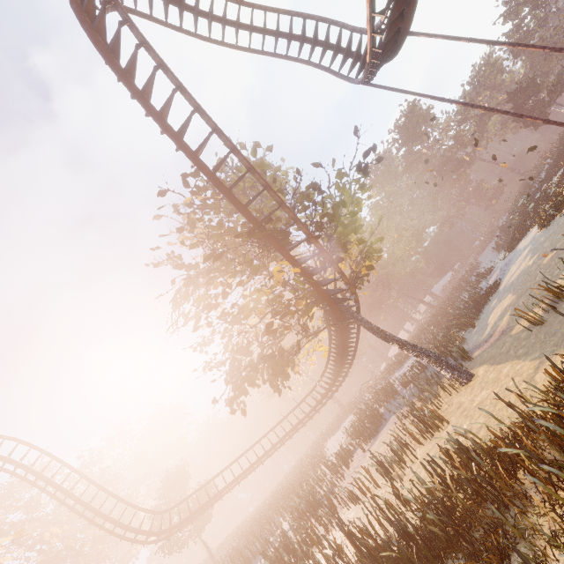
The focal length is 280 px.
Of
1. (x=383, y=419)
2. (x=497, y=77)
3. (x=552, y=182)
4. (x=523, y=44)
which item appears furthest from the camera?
(x=497, y=77)

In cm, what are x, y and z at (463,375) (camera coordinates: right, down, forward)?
(881, 454, 1366)

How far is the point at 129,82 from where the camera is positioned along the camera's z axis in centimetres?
1012

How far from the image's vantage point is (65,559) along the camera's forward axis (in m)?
31.4

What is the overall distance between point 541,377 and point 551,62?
68524 millimetres

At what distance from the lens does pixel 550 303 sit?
39.0 feet

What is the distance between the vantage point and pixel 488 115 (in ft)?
158

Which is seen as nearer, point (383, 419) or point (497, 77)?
point (383, 419)

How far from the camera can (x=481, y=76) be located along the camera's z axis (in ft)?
180

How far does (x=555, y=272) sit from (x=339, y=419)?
3488 centimetres

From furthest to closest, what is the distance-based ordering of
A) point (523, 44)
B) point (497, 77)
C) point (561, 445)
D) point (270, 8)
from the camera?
point (497, 77) → point (270, 8) → point (523, 44) → point (561, 445)

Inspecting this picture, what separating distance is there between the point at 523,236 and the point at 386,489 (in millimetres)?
25880

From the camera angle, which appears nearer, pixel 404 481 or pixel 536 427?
pixel 536 427

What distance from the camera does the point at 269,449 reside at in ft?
93.2

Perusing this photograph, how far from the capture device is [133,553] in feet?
152

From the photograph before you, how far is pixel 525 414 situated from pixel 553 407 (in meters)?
0.64

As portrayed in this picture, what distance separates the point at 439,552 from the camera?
6.36 m

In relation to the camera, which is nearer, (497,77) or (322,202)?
(322,202)

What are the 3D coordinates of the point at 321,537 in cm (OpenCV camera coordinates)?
(186, 1209, 1337)

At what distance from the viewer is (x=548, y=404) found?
7270 millimetres

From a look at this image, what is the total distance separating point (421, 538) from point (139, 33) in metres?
17.2

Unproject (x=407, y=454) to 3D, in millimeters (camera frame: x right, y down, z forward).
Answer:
(5716, 7842, 12836)

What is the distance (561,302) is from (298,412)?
223 ft
